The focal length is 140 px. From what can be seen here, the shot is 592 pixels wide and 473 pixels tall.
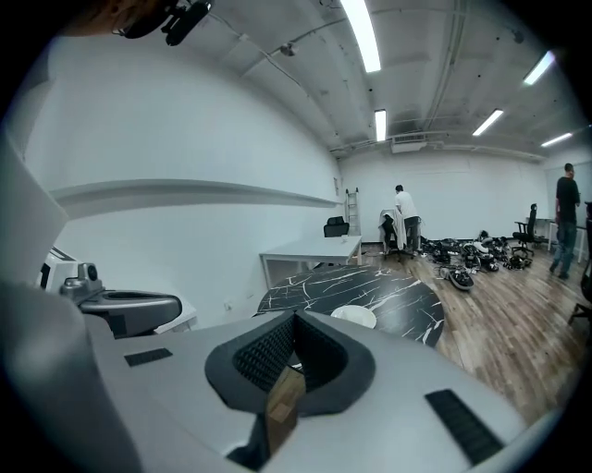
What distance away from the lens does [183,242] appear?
89.9cm

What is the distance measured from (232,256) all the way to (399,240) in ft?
9.152

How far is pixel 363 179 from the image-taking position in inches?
161.43

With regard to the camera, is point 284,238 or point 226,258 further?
point 284,238

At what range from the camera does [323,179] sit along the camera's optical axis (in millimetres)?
3074

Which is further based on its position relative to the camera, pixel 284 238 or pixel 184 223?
pixel 284 238

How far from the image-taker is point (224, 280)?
1180 millimetres

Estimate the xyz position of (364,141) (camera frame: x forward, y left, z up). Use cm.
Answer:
(322.0, -190.7, 273.7)

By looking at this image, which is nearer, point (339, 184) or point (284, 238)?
point (284, 238)

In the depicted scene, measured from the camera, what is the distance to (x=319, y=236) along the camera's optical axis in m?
2.986

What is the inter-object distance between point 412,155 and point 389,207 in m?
1.785

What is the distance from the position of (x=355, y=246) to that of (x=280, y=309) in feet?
3.482

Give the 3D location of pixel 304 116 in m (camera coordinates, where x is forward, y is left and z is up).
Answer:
(2.253, -0.160, 2.441)

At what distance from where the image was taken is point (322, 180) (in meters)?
3.010

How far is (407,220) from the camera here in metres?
2.625

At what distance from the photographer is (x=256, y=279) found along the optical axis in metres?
1.514

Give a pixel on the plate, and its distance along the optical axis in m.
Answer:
(353, 316), 0.421 m

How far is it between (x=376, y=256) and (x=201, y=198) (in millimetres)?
3474
